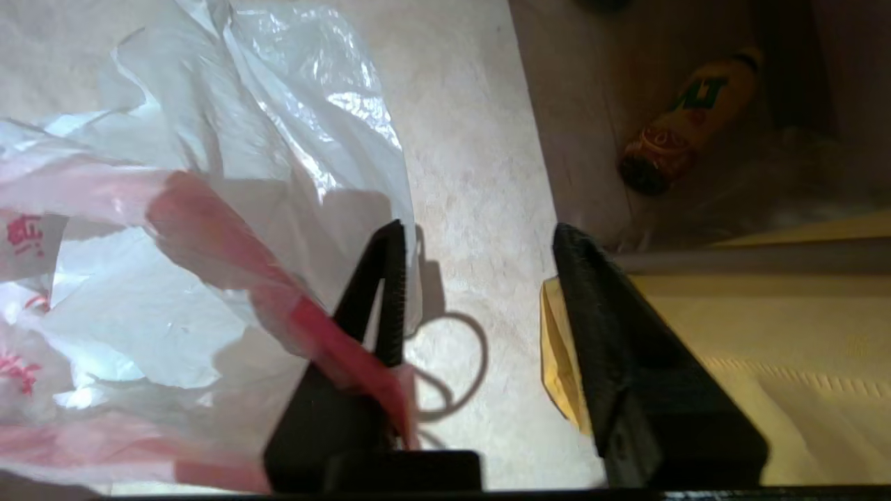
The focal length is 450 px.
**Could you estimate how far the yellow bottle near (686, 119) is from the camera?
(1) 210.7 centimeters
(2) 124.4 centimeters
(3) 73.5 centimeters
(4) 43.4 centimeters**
(4)

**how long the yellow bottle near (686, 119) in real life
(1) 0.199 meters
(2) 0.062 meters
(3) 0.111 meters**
(1)

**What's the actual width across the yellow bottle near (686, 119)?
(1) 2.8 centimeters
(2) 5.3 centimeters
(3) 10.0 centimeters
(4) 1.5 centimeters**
(2)

